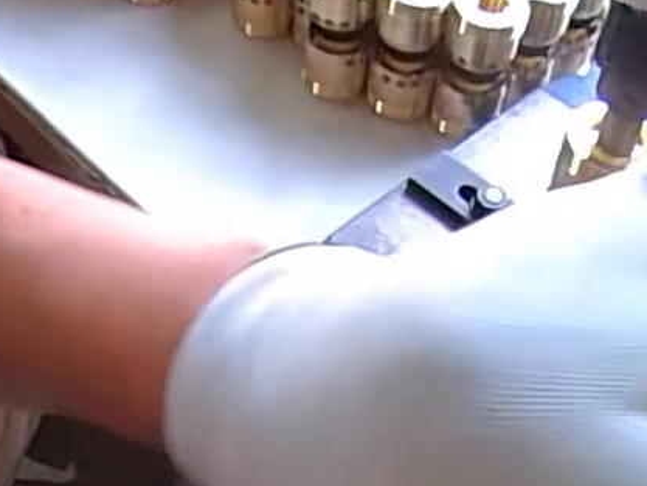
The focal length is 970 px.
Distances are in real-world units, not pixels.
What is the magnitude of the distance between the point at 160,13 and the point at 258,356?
481 millimetres

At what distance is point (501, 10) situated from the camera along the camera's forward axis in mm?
513

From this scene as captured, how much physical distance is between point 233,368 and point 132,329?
0.152 feet

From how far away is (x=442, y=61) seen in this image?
1.768 feet

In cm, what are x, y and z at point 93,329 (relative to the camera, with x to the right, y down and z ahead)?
(-5.6, 2.1, 24.1)

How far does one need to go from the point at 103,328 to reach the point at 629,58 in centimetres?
22.0

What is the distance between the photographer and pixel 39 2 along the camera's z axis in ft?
2.11

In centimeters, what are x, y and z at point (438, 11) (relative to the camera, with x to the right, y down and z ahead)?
(6.2, -12.5, 51.8)

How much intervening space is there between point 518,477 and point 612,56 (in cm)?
24.8

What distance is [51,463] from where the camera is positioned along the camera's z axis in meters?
1.22

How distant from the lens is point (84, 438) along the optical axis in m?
1.22

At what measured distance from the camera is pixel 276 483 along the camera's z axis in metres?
0.18

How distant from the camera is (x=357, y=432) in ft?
0.54

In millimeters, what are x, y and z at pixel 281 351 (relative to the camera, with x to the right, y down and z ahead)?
(-8, 22, 195)

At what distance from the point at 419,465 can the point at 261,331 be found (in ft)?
0.19

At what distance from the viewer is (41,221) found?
0.26m

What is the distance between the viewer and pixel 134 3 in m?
0.64
